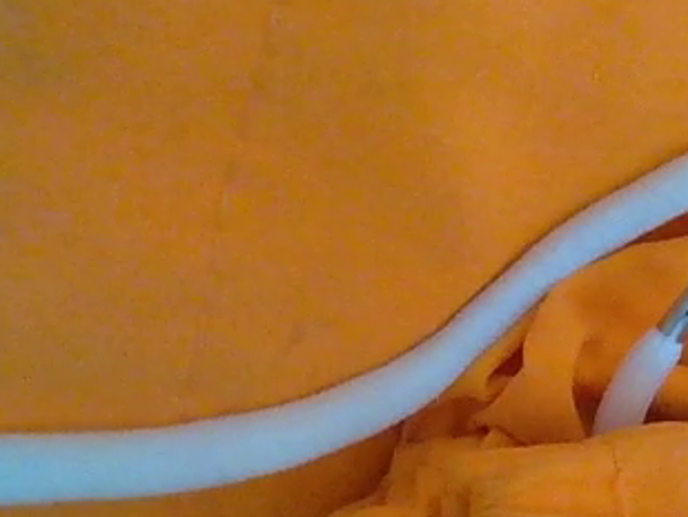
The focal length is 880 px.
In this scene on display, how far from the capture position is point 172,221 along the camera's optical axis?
0.283 ft

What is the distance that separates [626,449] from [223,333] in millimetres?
41

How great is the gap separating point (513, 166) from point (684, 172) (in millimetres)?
19

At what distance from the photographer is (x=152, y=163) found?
85 millimetres

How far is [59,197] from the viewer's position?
0.083 meters

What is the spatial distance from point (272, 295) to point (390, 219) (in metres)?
0.014

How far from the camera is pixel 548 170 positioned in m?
0.094

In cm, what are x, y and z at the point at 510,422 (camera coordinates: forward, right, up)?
(9.1, 1.8, -1.7)

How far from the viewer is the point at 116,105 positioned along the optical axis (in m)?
0.084

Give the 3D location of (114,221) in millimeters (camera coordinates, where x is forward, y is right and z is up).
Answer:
(85, -21, 3)

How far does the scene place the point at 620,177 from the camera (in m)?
0.096

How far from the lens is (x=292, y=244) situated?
0.292 ft

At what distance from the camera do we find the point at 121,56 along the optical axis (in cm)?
8.3

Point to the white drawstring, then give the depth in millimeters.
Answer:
(444, 375), 91 millimeters
